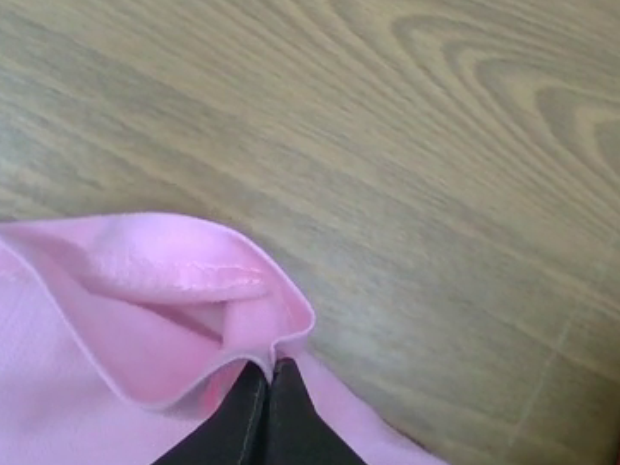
How far is the spot at pixel (462, 179) from where the picture was taken? Tell me briefly. Answer: Close to 7.8 in.
What distance separates the spot at pixel (342, 218) from the camera? Answer in a sentence. Answer: The depth is 7.5 in.
does the camera sit more than 10 in from the spot at pixel (373, 170)
True or false? Answer: False
What's the z-distance of the spot at pixel (608, 424) from the camera? Tell me briefly. Answer: About 8.2 in from the camera.
